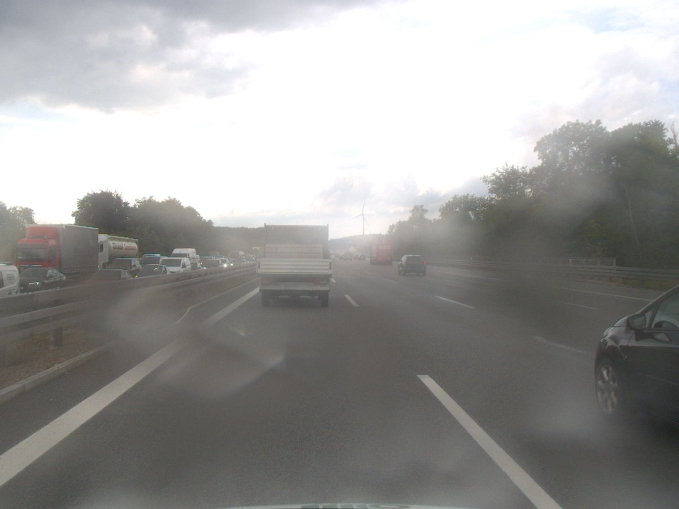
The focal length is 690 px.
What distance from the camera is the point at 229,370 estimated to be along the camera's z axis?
29.5ft

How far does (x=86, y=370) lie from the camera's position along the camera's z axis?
8.87 meters

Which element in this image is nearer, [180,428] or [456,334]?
[180,428]

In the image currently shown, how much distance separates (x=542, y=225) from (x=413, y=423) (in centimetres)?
7303

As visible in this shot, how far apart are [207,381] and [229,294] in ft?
59.1

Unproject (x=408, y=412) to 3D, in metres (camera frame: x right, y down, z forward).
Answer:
(0.66, 1.44, 6.61)

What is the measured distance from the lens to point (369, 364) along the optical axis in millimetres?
9539

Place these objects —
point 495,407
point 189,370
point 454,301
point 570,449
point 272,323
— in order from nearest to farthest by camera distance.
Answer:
1. point 570,449
2. point 495,407
3. point 189,370
4. point 272,323
5. point 454,301

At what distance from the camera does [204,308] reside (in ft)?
61.8

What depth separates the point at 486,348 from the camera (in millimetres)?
11379

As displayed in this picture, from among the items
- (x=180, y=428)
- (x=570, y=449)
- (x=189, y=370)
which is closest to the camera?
(x=570, y=449)

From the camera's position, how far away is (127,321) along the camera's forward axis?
47.9ft

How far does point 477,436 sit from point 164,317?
35.9 ft

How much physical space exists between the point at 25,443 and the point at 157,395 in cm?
192

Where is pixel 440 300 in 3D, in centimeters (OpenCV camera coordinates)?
(336, 147, 2290)

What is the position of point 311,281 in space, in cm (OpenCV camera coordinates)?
(-72, 65, 1772)

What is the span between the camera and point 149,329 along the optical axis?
12955 millimetres

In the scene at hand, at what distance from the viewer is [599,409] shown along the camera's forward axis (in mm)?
6938

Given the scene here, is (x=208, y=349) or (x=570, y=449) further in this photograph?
(x=208, y=349)

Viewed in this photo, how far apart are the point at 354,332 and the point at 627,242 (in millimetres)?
63789

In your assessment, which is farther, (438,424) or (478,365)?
(478,365)

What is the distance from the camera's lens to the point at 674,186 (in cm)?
7170

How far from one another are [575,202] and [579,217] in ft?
24.1
